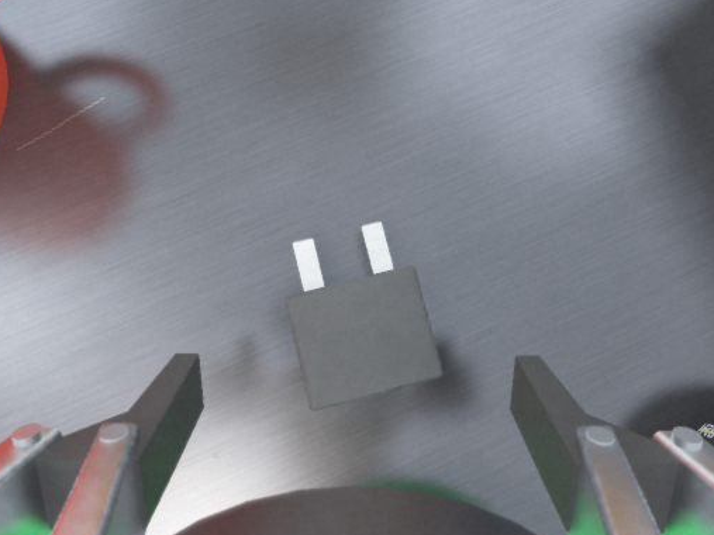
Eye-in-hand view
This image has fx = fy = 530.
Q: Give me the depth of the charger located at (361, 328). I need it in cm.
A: About 15.8cm
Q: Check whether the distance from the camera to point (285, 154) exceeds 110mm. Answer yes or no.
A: Yes
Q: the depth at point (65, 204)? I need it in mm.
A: About 171mm
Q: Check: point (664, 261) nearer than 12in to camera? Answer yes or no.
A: Yes
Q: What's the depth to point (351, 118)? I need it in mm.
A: About 178mm
